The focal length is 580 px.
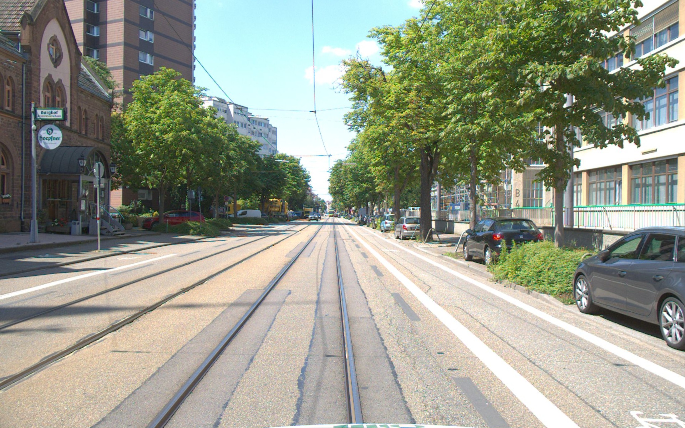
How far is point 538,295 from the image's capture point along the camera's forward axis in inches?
458

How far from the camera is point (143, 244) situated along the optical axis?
27.2m

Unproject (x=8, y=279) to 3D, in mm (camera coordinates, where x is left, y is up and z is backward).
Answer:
(7880, -1532, -13356)

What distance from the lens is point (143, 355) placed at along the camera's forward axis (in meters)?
6.12

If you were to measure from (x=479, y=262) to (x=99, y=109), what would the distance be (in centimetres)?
2792

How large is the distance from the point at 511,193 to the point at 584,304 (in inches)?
1551

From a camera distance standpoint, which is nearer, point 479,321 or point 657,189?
point 479,321

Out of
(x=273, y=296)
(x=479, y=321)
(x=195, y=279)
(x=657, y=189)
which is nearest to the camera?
(x=479, y=321)

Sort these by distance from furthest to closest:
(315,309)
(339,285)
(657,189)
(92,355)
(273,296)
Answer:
(657,189)
(339,285)
(273,296)
(315,309)
(92,355)

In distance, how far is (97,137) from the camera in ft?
120

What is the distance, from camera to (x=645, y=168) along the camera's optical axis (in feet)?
118

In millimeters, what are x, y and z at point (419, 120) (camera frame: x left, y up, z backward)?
(-3600, 4313, -29015)

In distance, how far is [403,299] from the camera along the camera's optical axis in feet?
33.3

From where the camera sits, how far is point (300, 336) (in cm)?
709

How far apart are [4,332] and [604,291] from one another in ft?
27.6

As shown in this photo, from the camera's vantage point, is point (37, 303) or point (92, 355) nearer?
point (92, 355)

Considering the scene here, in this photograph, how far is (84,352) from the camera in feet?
20.4

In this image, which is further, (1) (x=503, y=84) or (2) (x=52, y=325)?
(1) (x=503, y=84)

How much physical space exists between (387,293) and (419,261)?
8588 millimetres

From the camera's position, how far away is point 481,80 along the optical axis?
45.1ft

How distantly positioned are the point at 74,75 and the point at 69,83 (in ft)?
1.85

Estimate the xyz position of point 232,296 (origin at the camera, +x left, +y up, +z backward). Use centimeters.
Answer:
(209, -147, -1037)

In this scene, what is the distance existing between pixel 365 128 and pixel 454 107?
3010 cm
